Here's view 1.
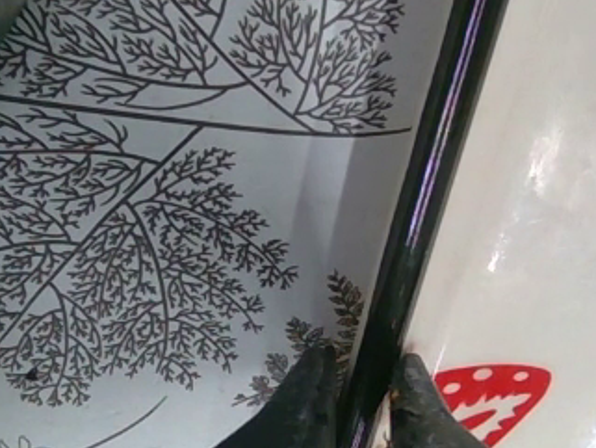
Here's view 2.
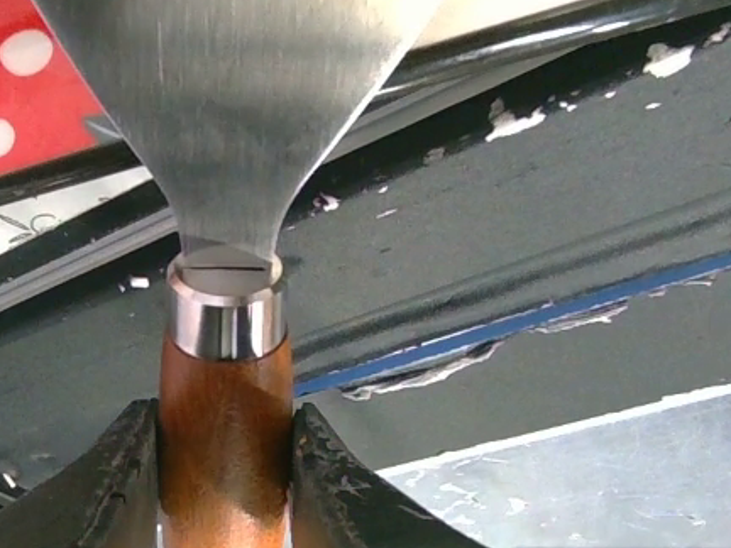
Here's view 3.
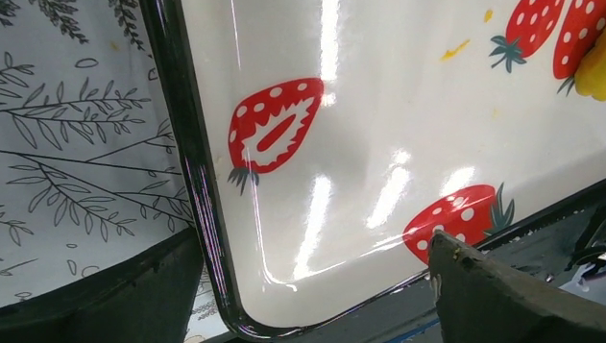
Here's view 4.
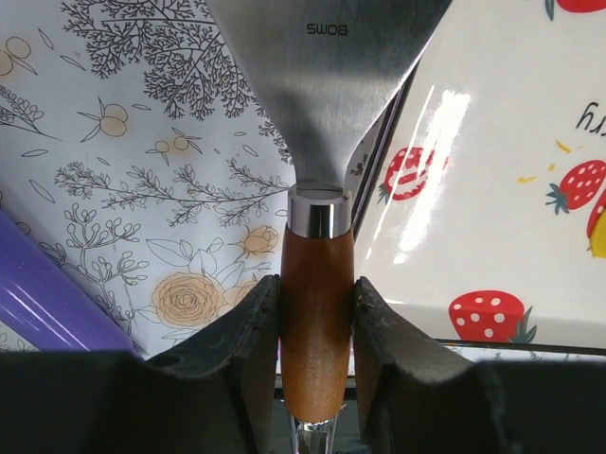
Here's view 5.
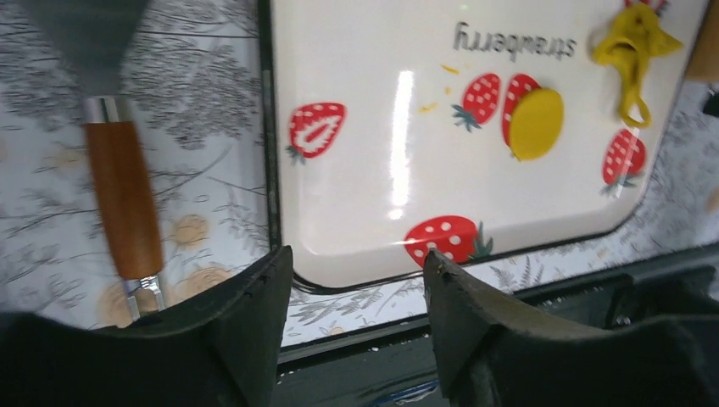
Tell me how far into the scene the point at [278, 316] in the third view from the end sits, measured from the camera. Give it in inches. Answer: It's 7.2 inches away.
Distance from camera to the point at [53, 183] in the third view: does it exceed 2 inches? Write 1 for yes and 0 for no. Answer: 1
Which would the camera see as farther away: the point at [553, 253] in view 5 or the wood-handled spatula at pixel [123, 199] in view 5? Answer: The point at [553, 253] in view 5.
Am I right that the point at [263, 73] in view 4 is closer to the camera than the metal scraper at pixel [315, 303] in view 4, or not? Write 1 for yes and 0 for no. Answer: 1
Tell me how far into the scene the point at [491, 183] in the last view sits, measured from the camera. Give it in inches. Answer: Roughly 11.2 inches.
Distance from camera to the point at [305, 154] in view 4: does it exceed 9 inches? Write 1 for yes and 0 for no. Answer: 0
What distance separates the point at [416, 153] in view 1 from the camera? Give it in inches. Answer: 5.3 inches from the camera.
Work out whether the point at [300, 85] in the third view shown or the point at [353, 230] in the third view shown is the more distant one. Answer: The farther one is the point at [353, 230] in the third view shown.
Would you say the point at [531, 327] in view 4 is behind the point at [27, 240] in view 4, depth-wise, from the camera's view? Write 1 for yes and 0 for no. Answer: 1
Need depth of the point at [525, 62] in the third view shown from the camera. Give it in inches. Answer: That's 7.1 inches.
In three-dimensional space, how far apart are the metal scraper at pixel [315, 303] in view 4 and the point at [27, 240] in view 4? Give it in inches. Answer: About 5.9 inches apart.
